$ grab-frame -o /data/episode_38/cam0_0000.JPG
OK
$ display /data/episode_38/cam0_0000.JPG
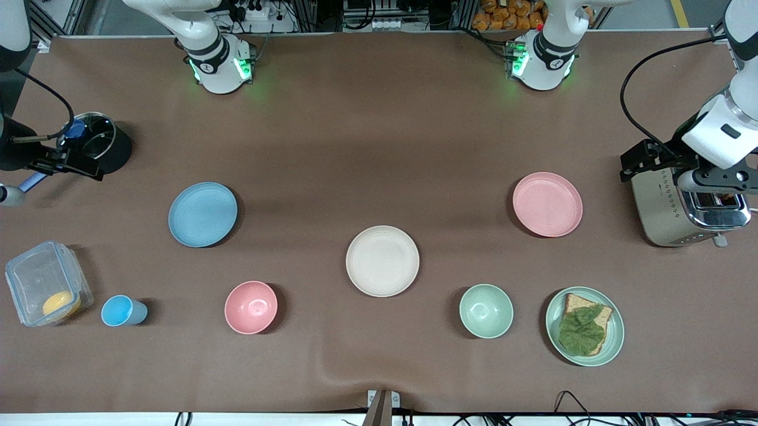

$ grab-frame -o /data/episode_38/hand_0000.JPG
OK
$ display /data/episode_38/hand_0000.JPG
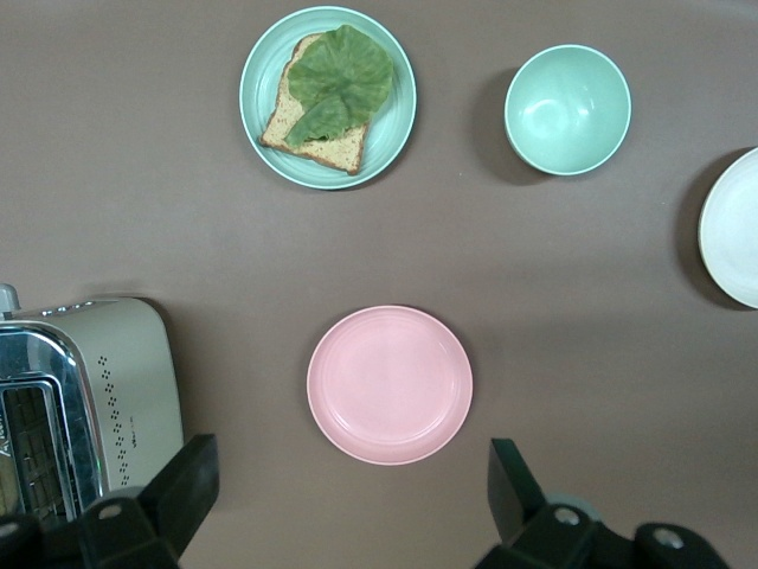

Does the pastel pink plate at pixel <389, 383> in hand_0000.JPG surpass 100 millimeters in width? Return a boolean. true
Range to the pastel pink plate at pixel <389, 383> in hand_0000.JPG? roughly 571 millimeters
